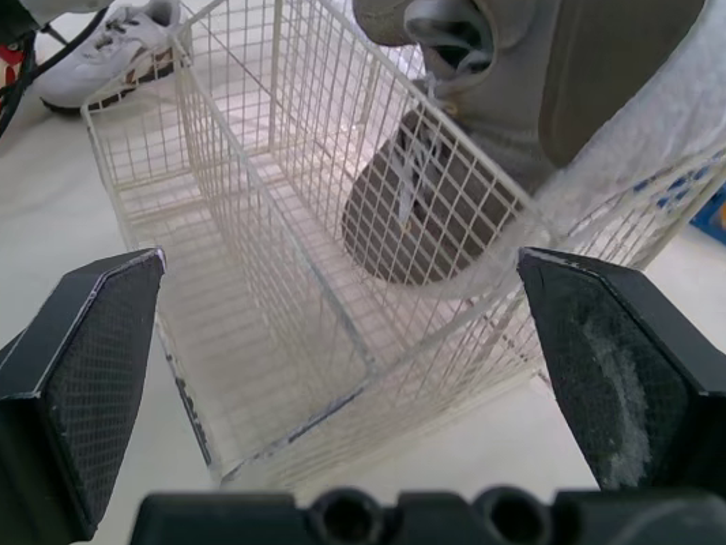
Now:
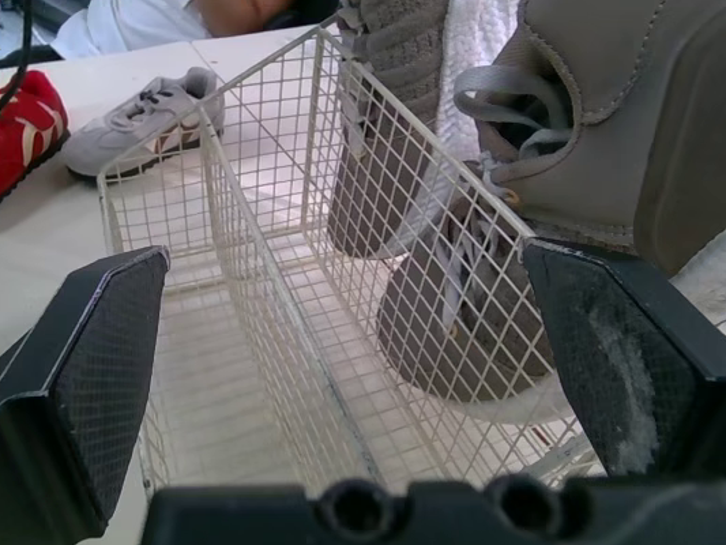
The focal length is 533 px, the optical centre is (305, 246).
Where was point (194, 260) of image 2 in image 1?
[173, 183]
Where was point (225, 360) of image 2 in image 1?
[213, 270]
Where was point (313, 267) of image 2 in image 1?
[283, 184]
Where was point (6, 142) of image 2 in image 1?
out of view
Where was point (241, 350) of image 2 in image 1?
[227, 261]
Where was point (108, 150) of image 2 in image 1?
[81, 82]
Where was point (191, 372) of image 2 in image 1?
[183, 282]
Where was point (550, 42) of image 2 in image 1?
out of view
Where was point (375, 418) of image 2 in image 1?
[348, 311]
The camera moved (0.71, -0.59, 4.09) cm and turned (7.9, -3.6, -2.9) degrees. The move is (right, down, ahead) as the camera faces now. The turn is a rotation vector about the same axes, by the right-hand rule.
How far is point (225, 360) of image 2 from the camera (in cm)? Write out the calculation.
Match in image 1: (213, 270)
Lens distortion: small
Without the rotation = (213, 270) rotated by (-7.9, 3.6, 2.9) degrees = (243, 340)
Parallax in y = 340 - 360 = -20 px
Pixels from centre = 340 - 246 = 94 px
Depth = (focal length × move down - pixels from centre × move ahead) / parallax = (533 × (-0.59) - 94 × 4.09) / (-20) = (-314.47 - 384.46) / (-20) = -698.93 / (-20) = 34.9 cm
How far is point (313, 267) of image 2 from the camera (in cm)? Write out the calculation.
Match in image 1: (283, 184)
Lens distortion: small
Without the rotation = (283, 184) rotated by (-7.9, 3.6, 2.9) degrees = (318, 258)
Parallax in y = 258 - 267 = -9 px, too small to triangulate
Estimated depth ≈ 41.6 cm
